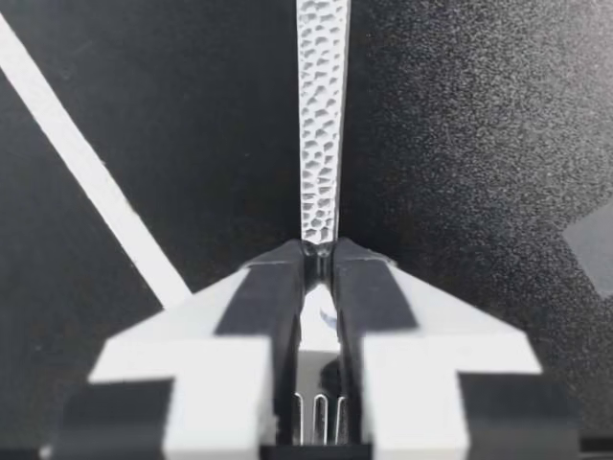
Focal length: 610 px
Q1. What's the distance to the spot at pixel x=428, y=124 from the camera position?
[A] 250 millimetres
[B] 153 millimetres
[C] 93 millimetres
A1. B

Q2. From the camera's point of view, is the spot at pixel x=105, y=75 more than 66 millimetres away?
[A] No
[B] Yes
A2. B

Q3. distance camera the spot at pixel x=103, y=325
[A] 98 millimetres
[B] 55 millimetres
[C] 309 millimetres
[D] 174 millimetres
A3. D

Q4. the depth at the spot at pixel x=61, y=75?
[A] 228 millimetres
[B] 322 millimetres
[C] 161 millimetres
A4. C

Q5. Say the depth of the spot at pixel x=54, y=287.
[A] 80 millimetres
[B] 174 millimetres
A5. B

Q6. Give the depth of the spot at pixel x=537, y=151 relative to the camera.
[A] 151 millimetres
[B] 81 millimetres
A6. A

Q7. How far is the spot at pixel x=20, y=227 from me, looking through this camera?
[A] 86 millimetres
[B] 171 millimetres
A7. B

